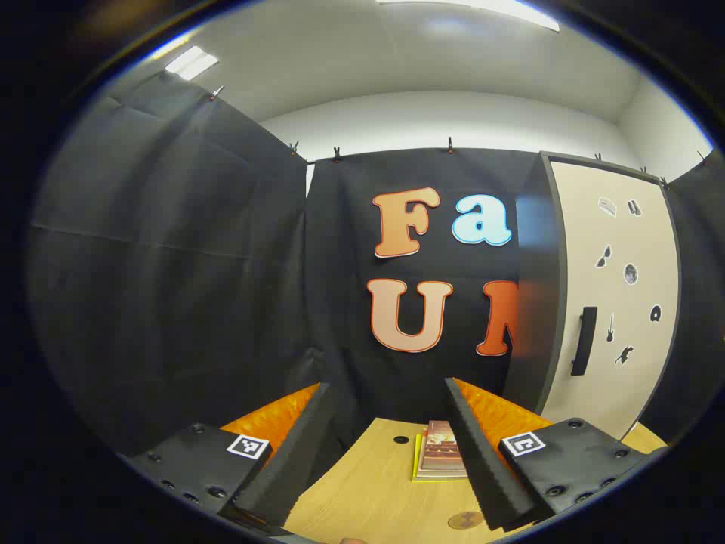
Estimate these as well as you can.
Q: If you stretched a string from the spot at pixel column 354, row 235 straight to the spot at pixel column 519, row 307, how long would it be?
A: About 0.741m.
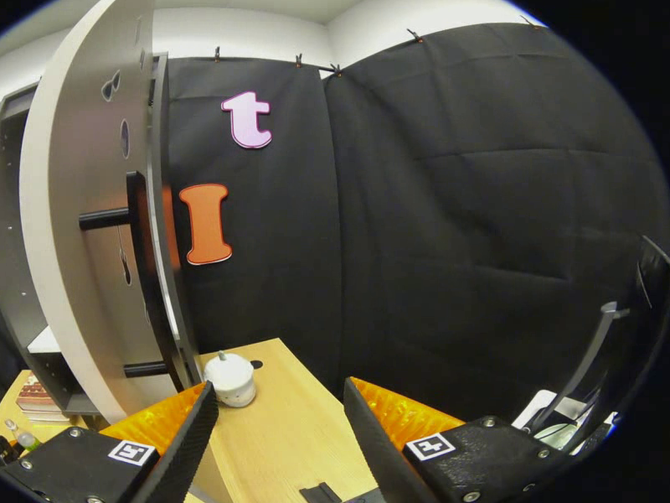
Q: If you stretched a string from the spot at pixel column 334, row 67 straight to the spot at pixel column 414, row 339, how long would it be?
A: About 1.576m.
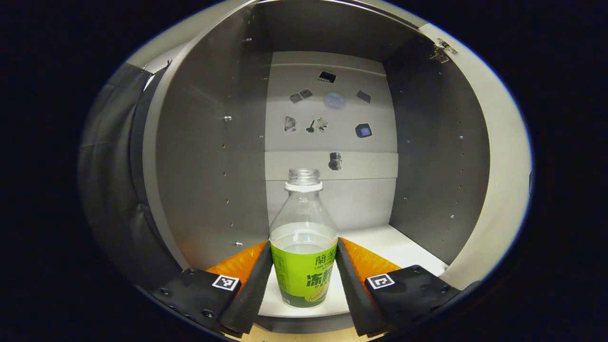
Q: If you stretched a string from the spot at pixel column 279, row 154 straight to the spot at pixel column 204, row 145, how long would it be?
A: About 0.248m.
